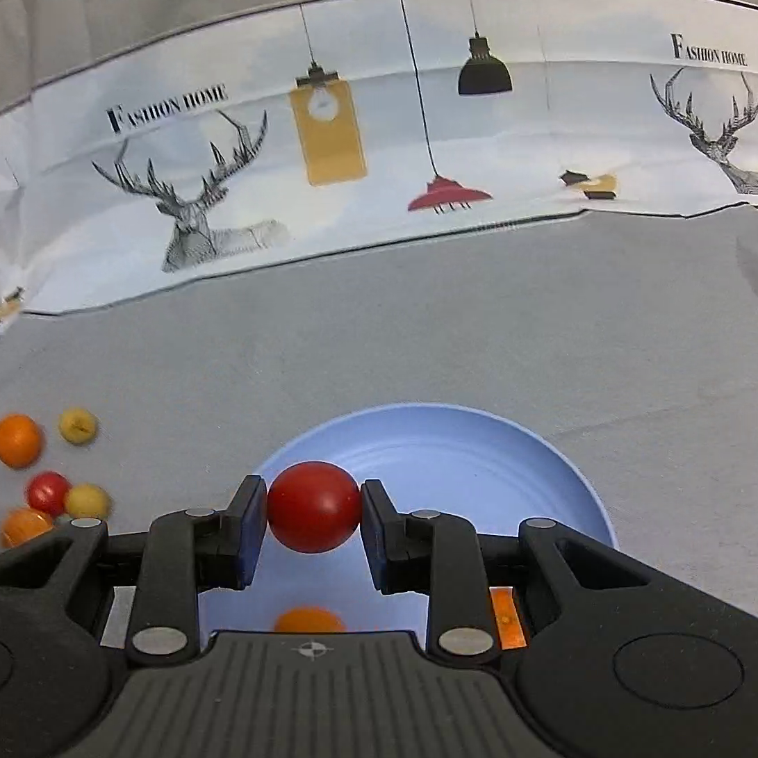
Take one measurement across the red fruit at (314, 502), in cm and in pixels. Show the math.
Actual span ≈ 2.5 cm
Opposite edges: (314, 461), (314, 554)
Span in the image = 554 - 461 = 93 px
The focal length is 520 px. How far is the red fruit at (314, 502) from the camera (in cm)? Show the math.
Depth = focal length * actual span / span in the image = 520 * 2.5 / 93 = 14.0 cm
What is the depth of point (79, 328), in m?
0.435
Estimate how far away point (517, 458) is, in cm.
26.0
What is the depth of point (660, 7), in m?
0.369
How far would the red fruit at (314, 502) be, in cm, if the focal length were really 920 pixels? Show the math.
Depth = focal length * actual span / span in the image = 920 * 2.5 / 93 = 24.7 cm
